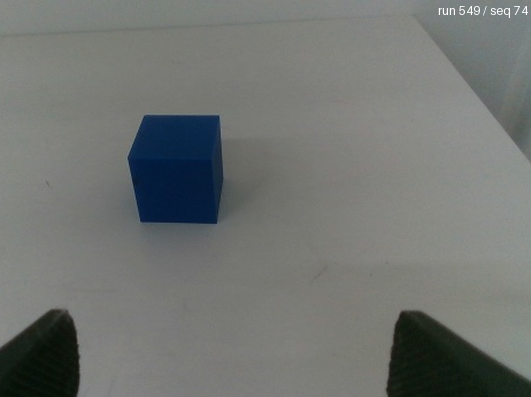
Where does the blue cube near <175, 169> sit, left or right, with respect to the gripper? Left
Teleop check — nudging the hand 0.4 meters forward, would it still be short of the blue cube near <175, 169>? No
